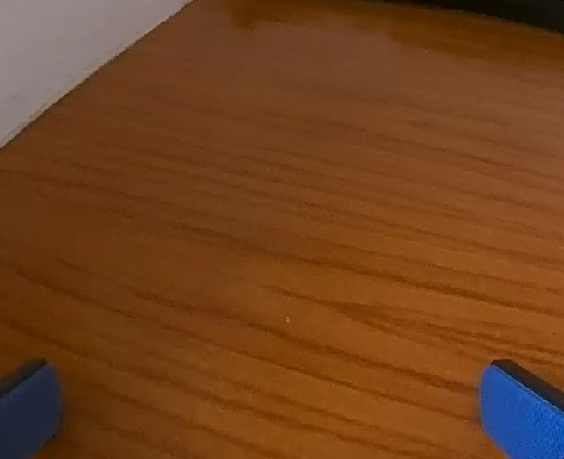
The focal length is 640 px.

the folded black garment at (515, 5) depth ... 35.7 centimeters
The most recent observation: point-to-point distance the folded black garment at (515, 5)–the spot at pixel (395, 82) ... 12.8 centimeters
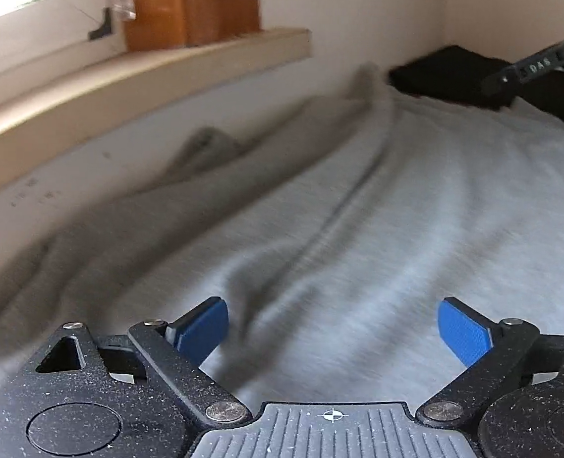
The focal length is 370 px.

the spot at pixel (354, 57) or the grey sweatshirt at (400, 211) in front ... the grey sweatshirt at (400, 211)
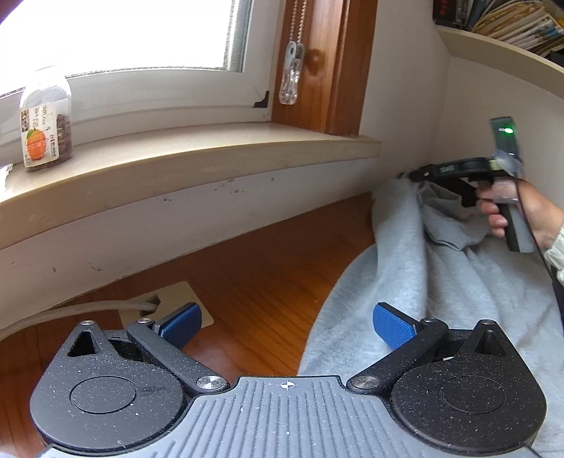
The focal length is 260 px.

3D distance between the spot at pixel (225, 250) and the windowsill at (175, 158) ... 13.0 centimeters
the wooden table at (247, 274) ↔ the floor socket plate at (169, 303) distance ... 8.2 centimeters
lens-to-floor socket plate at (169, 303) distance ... 19.7 centimeters
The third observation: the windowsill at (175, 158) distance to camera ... 16.4 centimeters
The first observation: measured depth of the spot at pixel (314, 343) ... 17.5 centimeters
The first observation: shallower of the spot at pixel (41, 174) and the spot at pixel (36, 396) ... the spot at pixel (36, 396)
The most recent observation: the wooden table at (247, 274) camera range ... 25.0 centimeters
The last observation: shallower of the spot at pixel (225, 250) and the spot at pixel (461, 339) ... the spot at pixel (461, 339)
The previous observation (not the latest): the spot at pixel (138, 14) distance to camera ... 26.7 centimeters
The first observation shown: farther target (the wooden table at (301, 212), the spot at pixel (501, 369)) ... the wooden table at (301, 212)
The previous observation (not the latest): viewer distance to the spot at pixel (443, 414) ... 5.8 centimeters
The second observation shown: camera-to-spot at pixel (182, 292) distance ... 18.7 centimeters
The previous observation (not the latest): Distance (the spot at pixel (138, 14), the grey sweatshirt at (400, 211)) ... 27.3 centimeters
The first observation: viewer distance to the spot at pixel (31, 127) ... 25.9 centimeters
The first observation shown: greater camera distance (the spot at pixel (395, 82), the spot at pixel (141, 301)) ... the spot at pixel (395, 82)
